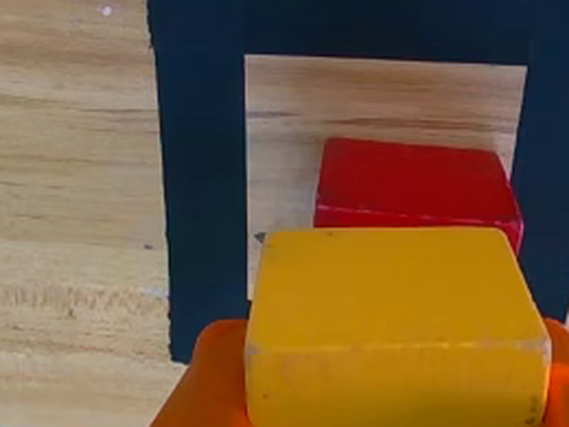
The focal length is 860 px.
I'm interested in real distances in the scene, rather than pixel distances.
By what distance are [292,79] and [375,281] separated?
8.0cm

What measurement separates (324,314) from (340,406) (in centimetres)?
1.3

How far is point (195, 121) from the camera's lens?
0.664 ft

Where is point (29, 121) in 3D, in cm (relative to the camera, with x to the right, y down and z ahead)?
(-5.9, -2.1, 20.7)

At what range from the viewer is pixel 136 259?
21.8 cm

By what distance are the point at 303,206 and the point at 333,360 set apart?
97 mm

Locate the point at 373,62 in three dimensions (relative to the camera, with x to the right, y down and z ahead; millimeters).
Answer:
(20, -33, 192)

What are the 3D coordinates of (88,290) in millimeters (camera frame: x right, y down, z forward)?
(-50, 20, 223)

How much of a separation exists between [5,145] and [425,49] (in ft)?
0.329

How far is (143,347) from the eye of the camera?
0.229m

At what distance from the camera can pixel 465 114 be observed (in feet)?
0.639

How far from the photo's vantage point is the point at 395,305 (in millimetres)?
121

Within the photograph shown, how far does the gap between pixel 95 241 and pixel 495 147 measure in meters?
0.100

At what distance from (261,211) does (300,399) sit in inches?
3.82

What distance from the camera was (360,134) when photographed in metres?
0.199

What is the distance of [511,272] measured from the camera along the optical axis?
0.416ft

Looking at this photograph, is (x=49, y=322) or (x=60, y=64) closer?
(x=60, y=64)

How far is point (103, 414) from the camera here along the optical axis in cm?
24.0

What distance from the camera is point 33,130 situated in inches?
8.16
